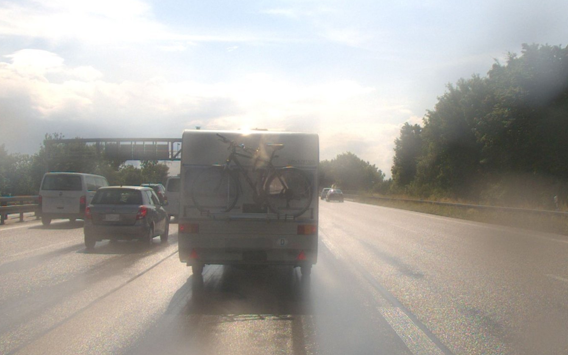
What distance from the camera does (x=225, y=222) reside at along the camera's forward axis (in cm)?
1025

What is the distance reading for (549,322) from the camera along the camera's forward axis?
783 cm

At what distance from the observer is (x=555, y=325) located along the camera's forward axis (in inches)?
302

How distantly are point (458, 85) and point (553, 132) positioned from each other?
1913cm

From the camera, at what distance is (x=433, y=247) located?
59.8 feet

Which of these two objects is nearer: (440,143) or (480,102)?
(480,102)

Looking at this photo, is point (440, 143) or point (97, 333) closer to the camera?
point (97, 333)

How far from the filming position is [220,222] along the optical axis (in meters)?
10.2

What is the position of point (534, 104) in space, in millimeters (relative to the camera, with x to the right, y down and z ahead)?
(13640, -3774, 37074)

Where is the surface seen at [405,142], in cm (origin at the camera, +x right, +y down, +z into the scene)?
(1385, -379, 7738)

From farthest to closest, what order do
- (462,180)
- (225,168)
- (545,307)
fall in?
(462,180)
(225,168)
(545,307)

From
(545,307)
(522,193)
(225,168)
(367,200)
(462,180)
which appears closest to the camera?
(545,307)

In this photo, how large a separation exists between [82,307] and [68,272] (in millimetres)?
3764

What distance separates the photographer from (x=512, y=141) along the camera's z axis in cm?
3949

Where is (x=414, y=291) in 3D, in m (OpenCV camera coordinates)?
(1.96, 1.64, 10.26)

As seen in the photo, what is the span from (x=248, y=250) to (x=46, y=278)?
3.62 meters

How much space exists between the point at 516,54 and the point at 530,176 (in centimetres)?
692

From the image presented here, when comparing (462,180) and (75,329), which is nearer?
(75,329)

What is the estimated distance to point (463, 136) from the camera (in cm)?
5207

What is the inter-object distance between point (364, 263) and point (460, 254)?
340cm

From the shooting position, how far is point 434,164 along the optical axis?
211 feet

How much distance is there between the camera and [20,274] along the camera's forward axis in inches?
463

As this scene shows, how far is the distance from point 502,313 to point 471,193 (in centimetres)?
4050
